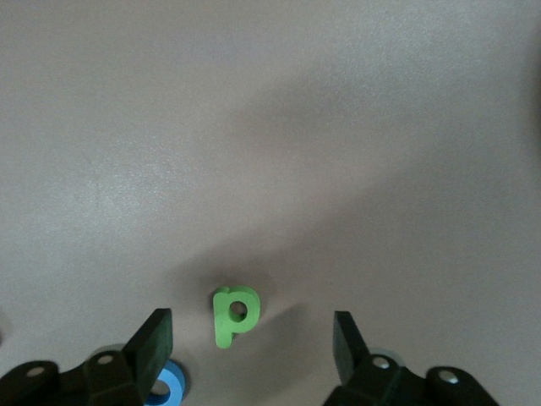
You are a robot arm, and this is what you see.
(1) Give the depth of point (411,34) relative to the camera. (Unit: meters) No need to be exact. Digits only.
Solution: 0.16
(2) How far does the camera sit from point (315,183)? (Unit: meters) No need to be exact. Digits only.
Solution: 0.17
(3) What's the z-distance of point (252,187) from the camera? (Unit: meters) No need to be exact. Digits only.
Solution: 0.17
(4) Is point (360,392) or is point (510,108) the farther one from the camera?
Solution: point (510,108)
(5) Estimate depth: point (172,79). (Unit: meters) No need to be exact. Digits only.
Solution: 0.16
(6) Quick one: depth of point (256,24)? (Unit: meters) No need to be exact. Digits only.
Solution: 0.16
